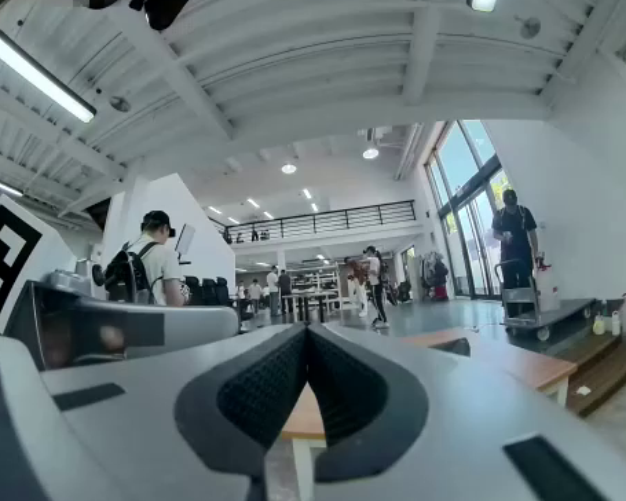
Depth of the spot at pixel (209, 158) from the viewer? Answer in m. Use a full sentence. The camera sees the spot at pixel (209, 158) at a depth of 2.09 m.
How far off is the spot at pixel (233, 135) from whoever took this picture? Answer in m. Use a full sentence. Looking through the camera, the spot at pixel (233, 135) is about 1.95 m away.
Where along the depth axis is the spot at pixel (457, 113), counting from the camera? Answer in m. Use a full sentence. From the viewpoint of this photo, the spot at pixel (457, 113) is 1.61 m away.
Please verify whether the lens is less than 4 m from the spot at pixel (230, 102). yes
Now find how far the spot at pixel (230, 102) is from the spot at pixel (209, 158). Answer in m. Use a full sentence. The actual distance between the spot at pixel (209, 158) and the spot at pixel (230, 102) is close to 0.71 m.
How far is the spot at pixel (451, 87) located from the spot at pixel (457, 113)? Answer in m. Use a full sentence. The actual distance between the spot at pixel (451, 87) and the spot at pixel (457, 113) is close to 0.28 m.
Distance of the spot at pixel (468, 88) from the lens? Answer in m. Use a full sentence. The spot at pixel (468, 88) appears at a camera distance of 1.48 m.
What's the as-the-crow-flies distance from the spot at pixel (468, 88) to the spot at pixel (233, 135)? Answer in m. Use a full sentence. The vector from the spot at pixel (468, 88) to the spot at pixel (233, 135) has a length of 2.61 m.
